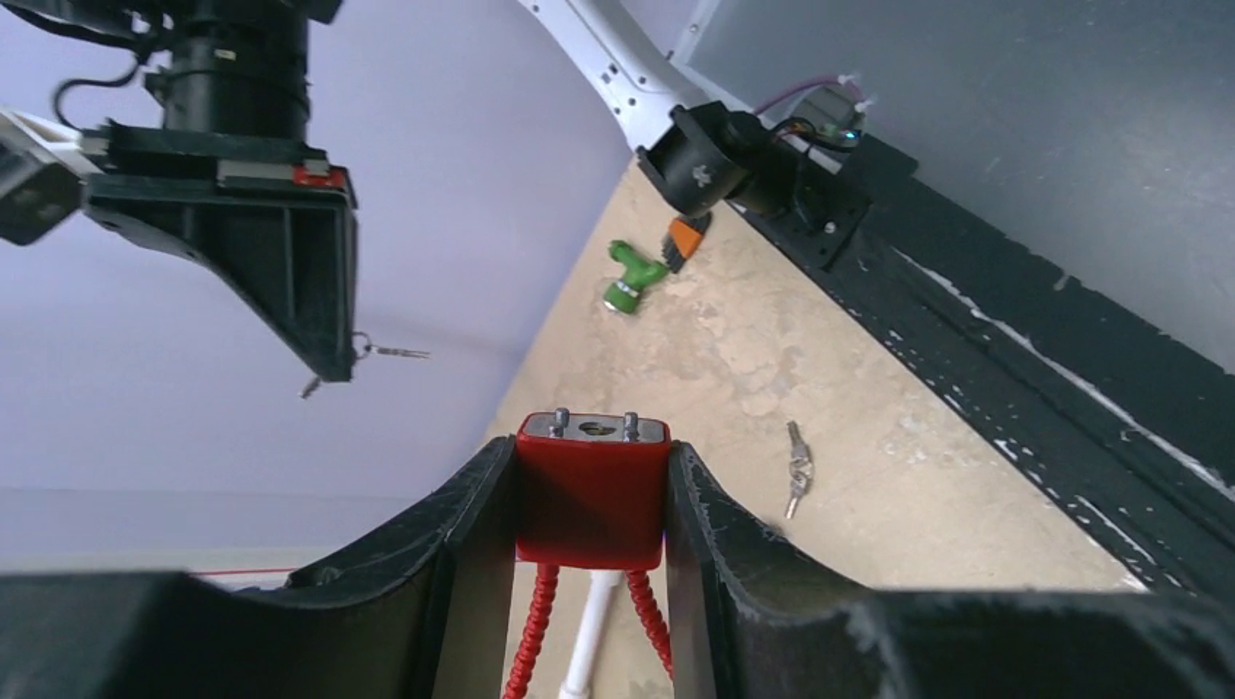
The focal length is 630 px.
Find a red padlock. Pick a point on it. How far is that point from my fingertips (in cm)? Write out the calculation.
Where the fingertips would meet: pixel (593, 457), depth: about 14.8 cm
Red padlock: pixel (593, 457), depth: about 13.2 cm
Ahead = object depth - fingertip depth = 13.2 - 14.8 = -1.6 cm
Right of the fingertips: about 0.1 cm
Down from the fingertips: about -0.3 cm
Distance = sqrt(ahead^2 + right^2 + down^2) = sqrt((-1.6)^2 + 0.1^2 + (-0.3)^2) = 1.6 cm
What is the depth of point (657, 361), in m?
0.709
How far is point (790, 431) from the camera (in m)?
0.550
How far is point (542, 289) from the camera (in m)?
0.922
